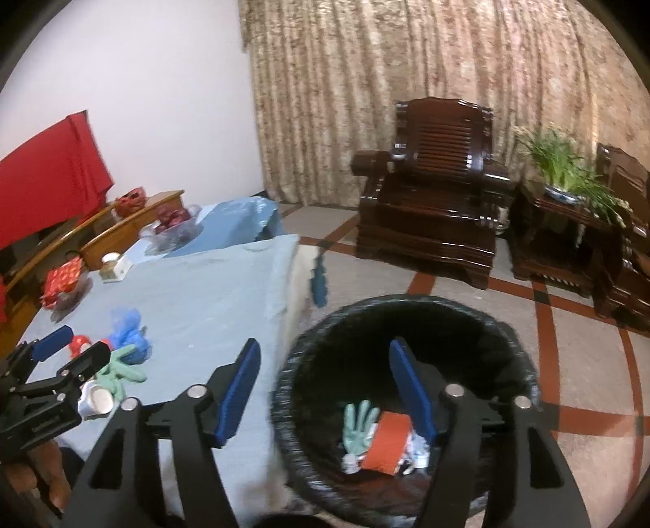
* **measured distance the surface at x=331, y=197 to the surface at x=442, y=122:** 130 centimeters
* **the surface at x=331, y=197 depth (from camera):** 236 centimeters
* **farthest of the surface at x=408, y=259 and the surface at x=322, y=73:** The surface at x=322, y=73
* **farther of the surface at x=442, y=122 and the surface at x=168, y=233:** The surface at x=442, y=122
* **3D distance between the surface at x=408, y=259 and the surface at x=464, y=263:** 38 centimeters
